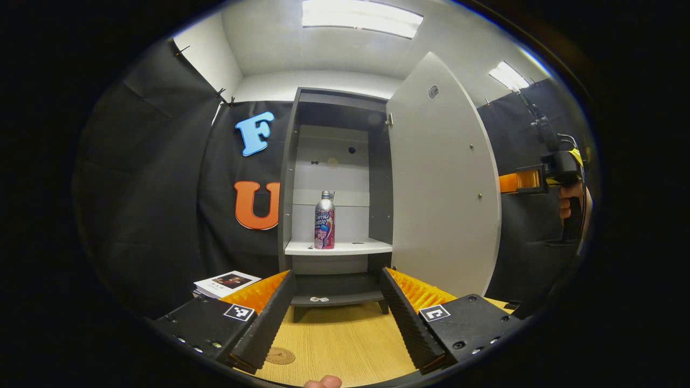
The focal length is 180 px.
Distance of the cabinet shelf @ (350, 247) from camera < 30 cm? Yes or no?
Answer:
no
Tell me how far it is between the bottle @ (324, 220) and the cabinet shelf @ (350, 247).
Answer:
Around 14.0 cm, point to point.
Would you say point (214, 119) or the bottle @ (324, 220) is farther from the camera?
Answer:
Point (214, 119) is further.
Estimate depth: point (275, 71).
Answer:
Depth: 162.4 cm.
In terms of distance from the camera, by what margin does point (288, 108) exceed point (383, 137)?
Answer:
It's 43.6 cm farther away.
